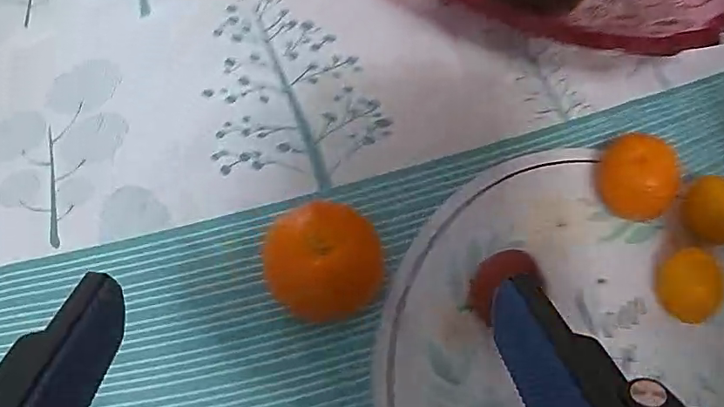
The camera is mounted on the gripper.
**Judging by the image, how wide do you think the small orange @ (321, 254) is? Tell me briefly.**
It measures about 4.4 centimetres.

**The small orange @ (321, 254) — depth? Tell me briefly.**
Estimated at 18.4 centimetres.

